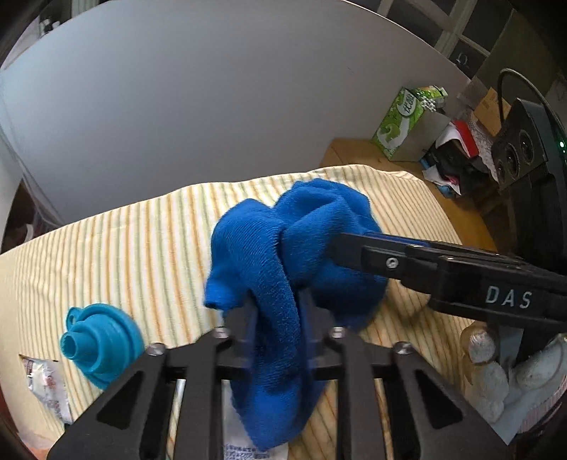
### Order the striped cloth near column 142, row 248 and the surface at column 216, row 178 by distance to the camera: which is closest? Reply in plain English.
Looking at the striped cloth near column 142, row 248 and the surface at column 216, row 178, what sits nearer the lens is the striped cloth near column 142, row 248.

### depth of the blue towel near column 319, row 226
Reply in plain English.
The distance between the camera and the blue towel near column 319, row 226 comes out to 4.4 inches.

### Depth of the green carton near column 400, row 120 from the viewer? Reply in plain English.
Looking through the camera, the green carton near column 400, row 120 is about 21.3 inches away.

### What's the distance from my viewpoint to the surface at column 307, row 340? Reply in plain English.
The distance between the lens and the surface at column 307, row 340 is 3.0 inches.

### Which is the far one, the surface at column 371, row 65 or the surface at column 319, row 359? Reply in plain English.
Looking at the surface at column 371, row 65 and the surface at column 319, row 359, the one further back is the surface at column 371, row 65.

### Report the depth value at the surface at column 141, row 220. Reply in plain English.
In camera coordinates, the surface at column 141, row 220 has a depth of 5.8 inches.

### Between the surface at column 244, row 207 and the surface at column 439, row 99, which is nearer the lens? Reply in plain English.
Comparing the surface at column 439, row 99 with the surface at column 244, row 207, the nearer to the camera is the surface at column 244, row 207.

